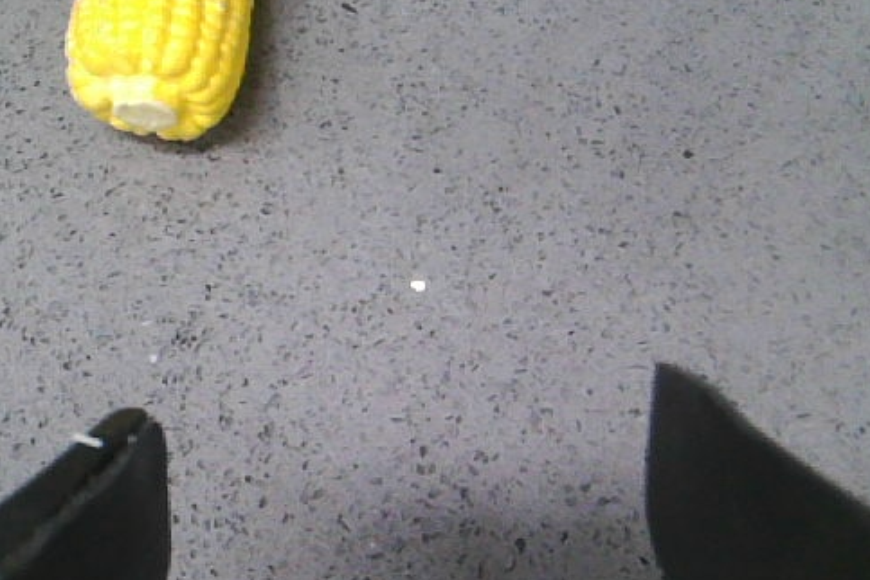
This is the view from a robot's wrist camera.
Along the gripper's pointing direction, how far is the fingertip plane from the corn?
Estimated 152 mm.
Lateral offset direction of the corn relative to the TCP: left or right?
Left, that's it.
